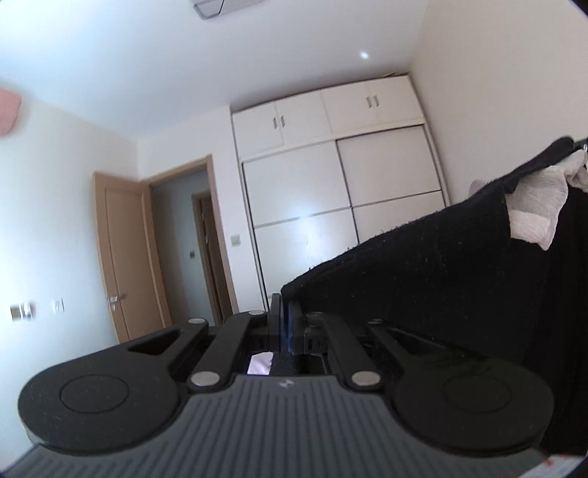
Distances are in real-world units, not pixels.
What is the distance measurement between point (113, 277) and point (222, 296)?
1273mm

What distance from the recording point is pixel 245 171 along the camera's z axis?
95.31 inches

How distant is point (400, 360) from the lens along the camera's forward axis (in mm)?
66

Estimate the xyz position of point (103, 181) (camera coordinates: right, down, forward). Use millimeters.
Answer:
(-1587, -466, 1964)

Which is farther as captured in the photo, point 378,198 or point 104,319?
point 378,198

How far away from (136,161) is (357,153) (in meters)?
2.21

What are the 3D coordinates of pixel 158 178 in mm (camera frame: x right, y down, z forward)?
(-1347, -598, 2614)

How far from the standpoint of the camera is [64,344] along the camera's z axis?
51.85 inches

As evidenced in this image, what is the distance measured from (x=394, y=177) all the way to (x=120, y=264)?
250.5 cm

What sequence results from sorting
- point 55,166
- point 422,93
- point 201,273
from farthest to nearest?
point 201,273 > point 422,93 > point 55,166

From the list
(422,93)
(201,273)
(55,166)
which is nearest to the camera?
(55,166)

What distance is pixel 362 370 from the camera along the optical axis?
64 millimetres

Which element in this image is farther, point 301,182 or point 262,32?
point 301,182

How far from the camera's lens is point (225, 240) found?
2.42 meters

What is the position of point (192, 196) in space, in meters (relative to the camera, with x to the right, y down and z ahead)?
(-1.020, -0.422, 2.833)

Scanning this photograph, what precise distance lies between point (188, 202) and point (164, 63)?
1.53 m

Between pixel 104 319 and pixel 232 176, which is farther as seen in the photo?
pixel 232 176

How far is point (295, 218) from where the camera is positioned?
2.35m

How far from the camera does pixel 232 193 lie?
2.42 meters

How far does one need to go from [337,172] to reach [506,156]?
1.43 meters

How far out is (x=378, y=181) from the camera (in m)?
2.27

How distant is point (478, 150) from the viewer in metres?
1.46

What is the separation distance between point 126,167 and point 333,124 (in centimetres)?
203.1
